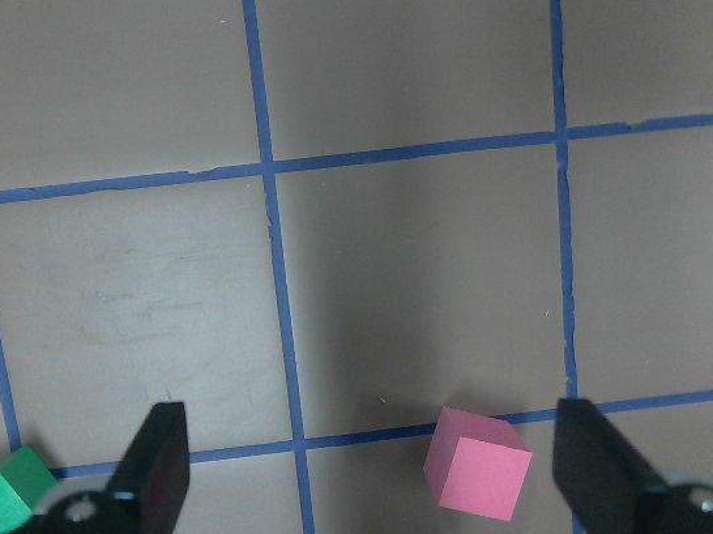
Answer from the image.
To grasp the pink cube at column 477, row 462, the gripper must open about 8.0 centimeters.
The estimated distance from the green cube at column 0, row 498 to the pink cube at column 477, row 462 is 37.1 centimeters.
